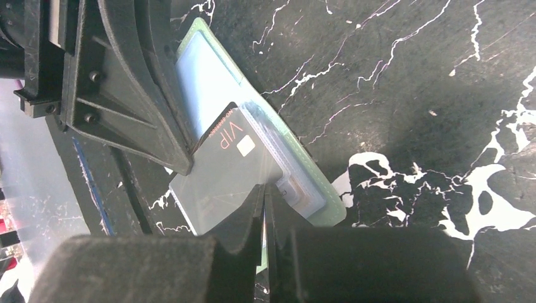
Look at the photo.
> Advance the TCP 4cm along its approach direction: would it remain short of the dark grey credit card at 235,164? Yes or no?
No.
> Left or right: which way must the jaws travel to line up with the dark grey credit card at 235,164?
Left.
